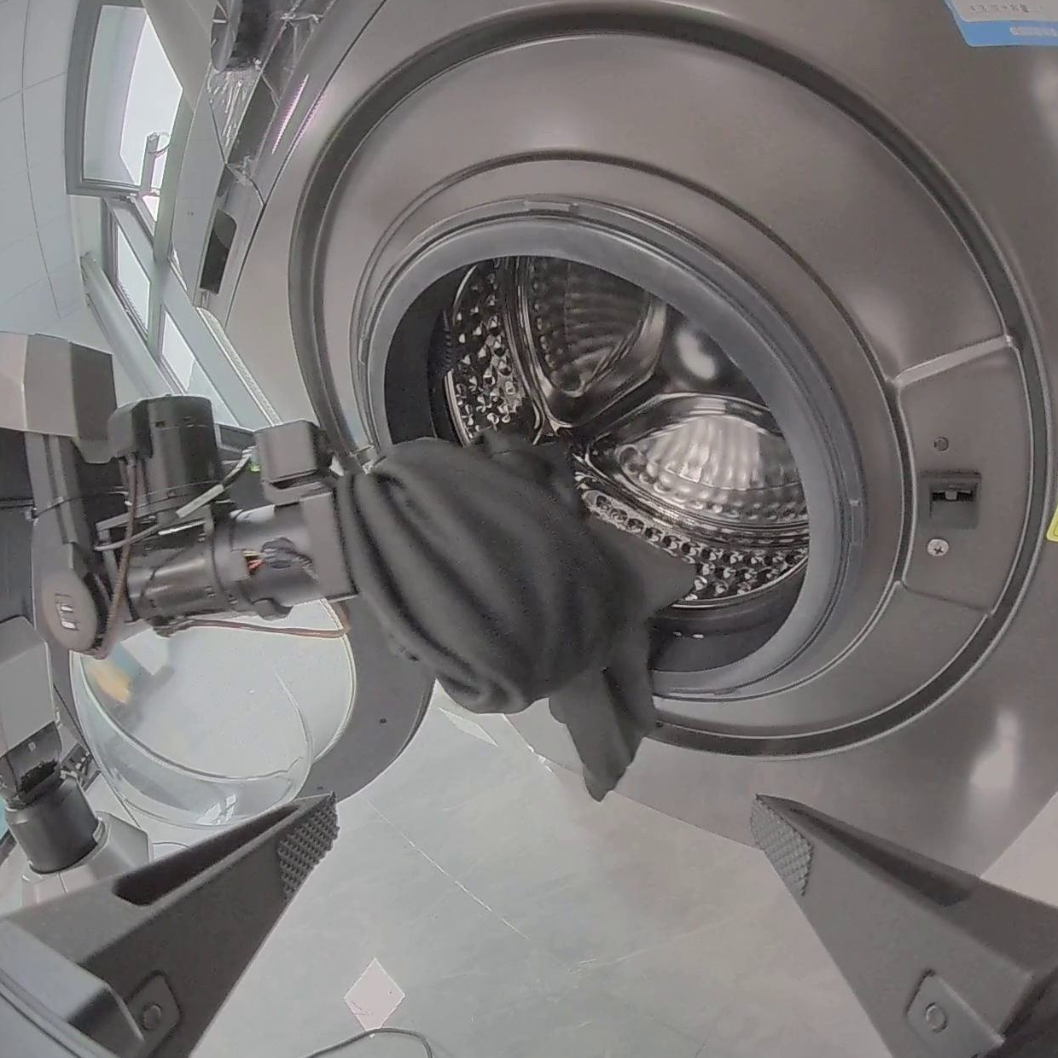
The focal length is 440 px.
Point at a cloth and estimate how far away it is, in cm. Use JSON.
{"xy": [483, 566], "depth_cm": 15.7}
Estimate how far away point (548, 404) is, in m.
0.558
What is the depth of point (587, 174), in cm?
12.1
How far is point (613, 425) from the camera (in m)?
0.540
